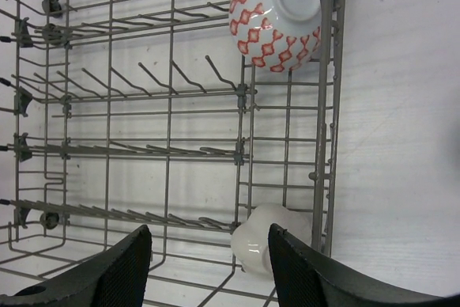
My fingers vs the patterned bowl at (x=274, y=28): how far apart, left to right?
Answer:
6cm right
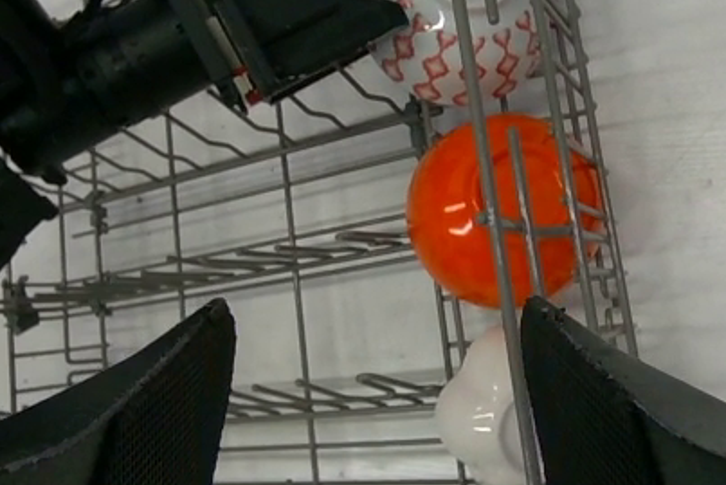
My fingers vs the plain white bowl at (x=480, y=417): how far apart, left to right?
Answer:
5cm right
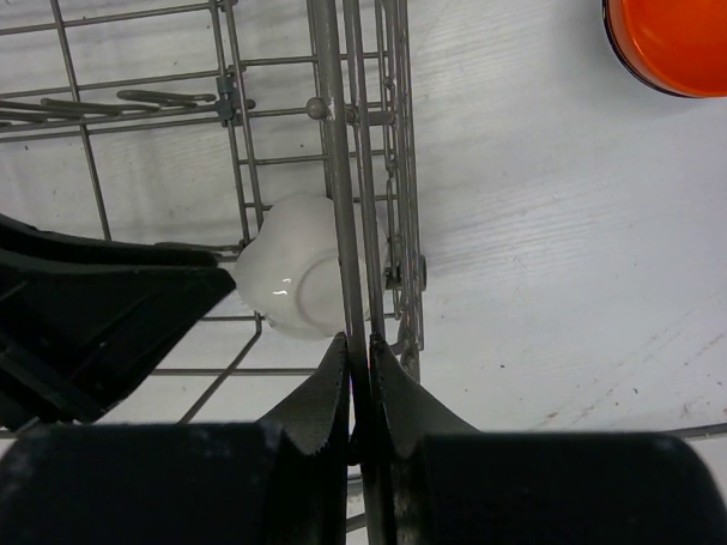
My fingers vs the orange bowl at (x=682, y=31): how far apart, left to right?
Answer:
17cm right
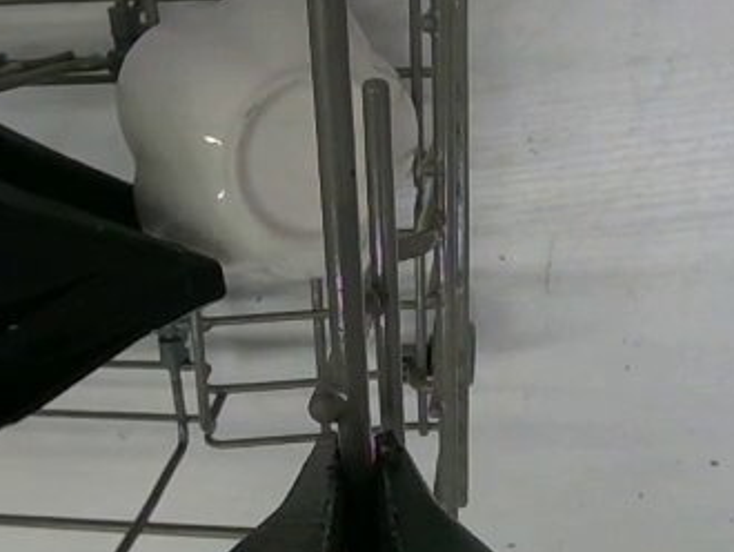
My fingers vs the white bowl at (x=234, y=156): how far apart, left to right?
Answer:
4cm left
